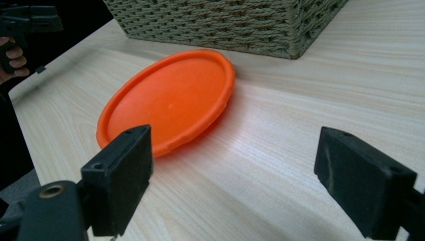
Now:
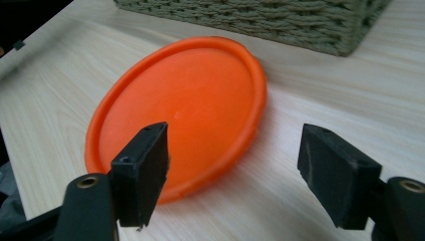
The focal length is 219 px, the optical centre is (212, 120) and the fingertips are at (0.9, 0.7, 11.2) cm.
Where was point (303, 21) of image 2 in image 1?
[263, 35]
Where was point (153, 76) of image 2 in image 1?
[153, 81]
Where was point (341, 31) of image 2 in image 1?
[287, 39]
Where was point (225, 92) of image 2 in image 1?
[206, 87]
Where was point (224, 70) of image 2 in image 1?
[207, 72]
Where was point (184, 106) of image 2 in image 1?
[176, 99]
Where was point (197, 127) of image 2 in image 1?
[185, 111]
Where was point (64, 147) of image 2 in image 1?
[77, 137]
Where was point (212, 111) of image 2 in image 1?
[197, 100]
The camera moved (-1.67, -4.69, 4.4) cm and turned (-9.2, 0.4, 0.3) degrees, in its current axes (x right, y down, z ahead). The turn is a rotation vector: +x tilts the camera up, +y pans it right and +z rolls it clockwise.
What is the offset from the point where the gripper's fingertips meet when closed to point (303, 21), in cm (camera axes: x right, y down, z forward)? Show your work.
Same point in image 1: (263, 35)
Lens distortion: small
With the camera's turn undone = (263, 35) rotated by (9.2, -0.4, -0.3) degrees = (265, -9)
Shift in x = 265 − 303 = -38 px
Pixels from centre = 265 − 212 = 53 px
Depth = (focal length × move right − pixels from centre × move ahead) ÷ shift = (219 × (-1.67) − 53 × 4.4) ÷ (-38) = (-365.73 − 233.2) ÷ (-38) = -598.93 ÷ (-38) = 15.8 cm
Right of the camera = (x − centre x) × depth ÷ focal length = (303 − 212) × 15.8 ÷ 219 = 6.6 cm
Down from the camera = (y − centre y) × depth ÷ focal length = (21 − 120) × 15.8 ÷ 219 = -7.1 cm
From the fingertips = (right, down, depth) − fingertips = (6.6, -7.1, 15.8) − (0.9, 0.7, 11.2) = (5.7, -7.8, 4.6) cm
Would closing now pinch that exact spot? no
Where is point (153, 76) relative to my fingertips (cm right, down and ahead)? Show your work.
Same point in image 1: (153, 81)
Lens distortion: small
With the camera's turn undone = (153, 81) rotated by (9.2, -0.4, -0.3) degrees = (148, 44)
Shift in y = 44 − 76 = -32 px
Pixels from centre = 44 − 120 = -76 px
Depth = (focal length × move down − pixels from centre × move ahead) ÷ shift = (219 × (-4.69) − (-76) × 4.4) ÷ (-32) = (-1027.11 − (-334.4)) ÷ (-32) = -692.71 ÷ (-32) = 21.6 cm
Right of the camera = (x − centre x) × depth ÷ focal length = (153 − 212) × 21.6 ÷ 219 = -5.8 cm
Down from the camera = (y − centre y) × depth ÷ focal length = (76 − 120) × 21.6 ÷ 219 = -4.3 cm
From the fingertips = (right, down, depth) − fingertips = (-5.8, -4.3, 21.6) − (0.9, 0.7, 11.2) = (-6.7, -5.0, 10.4) cm
Would closing now pinch that exact spot? no
